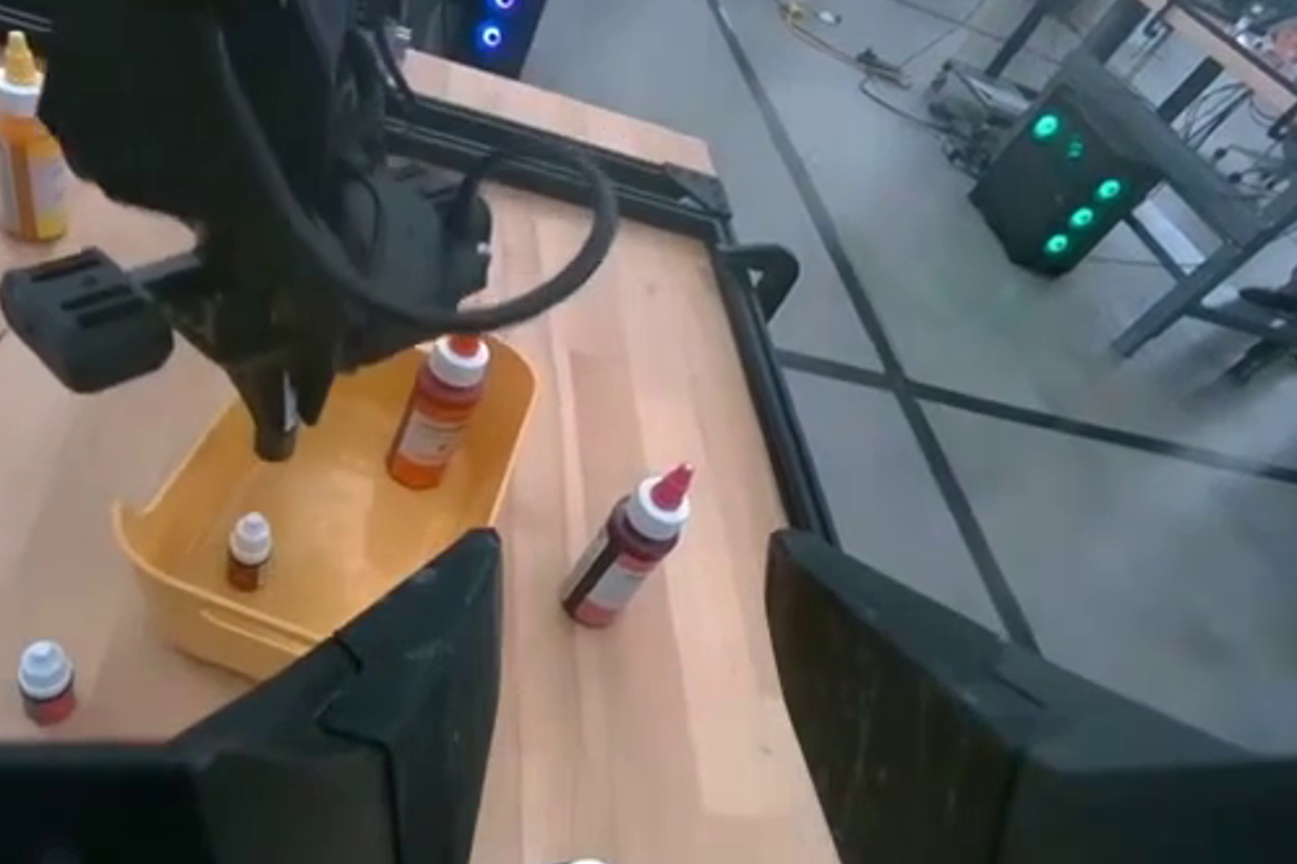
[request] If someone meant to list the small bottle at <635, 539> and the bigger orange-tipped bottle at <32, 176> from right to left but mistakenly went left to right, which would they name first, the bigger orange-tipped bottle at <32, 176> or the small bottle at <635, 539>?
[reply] The bigger orange-tipped bottle
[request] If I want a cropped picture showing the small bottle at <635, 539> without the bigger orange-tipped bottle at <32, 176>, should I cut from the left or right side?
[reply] Left
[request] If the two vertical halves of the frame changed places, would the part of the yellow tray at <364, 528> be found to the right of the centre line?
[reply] Yes
